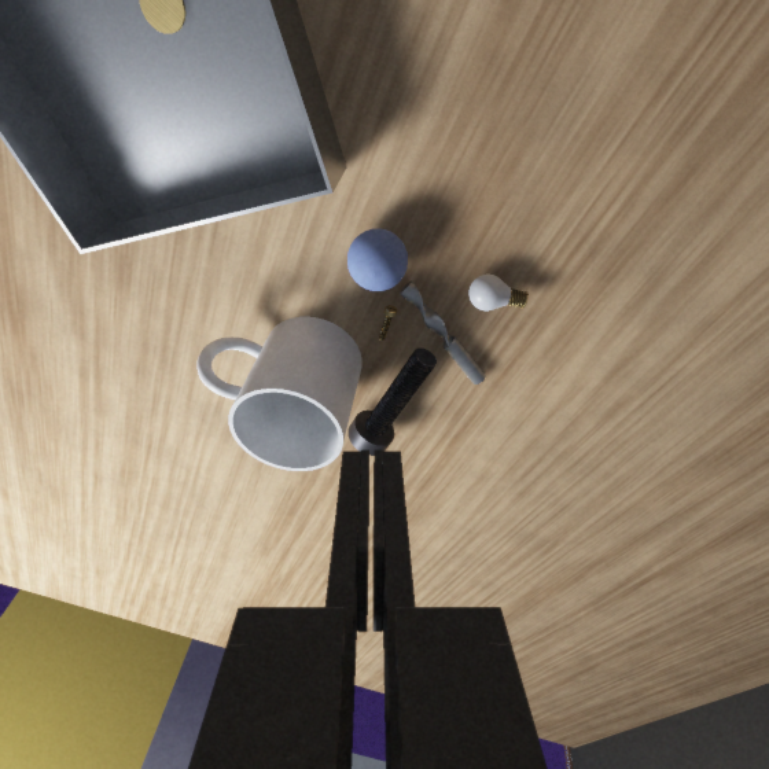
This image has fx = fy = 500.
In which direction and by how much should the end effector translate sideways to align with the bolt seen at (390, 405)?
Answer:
13 millimetres right to line up with the bolt seen at (390, 405).
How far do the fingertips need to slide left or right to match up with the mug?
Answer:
Roughly 54 millimetres left.
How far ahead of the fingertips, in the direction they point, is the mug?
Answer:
Around 217 millimetres forward.
